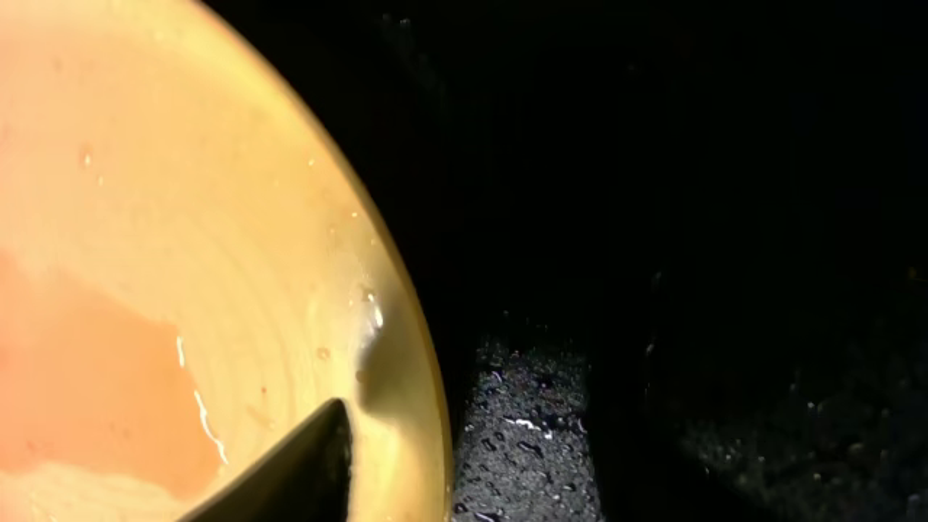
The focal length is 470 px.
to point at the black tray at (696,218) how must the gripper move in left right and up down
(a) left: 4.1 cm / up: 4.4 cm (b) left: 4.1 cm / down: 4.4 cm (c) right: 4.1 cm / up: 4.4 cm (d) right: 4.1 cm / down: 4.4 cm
(c)
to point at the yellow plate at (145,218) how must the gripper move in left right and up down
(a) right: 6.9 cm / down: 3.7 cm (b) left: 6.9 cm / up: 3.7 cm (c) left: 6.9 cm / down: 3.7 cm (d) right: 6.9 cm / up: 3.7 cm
(b)
